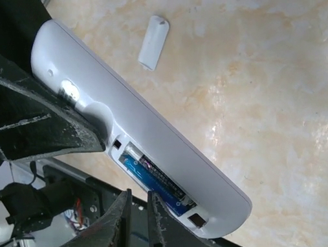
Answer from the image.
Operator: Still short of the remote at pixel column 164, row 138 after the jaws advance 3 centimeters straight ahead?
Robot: no
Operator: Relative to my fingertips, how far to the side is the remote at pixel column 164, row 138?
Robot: 12 millimeters right, roughly.
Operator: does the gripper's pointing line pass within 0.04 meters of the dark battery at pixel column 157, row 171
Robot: yes
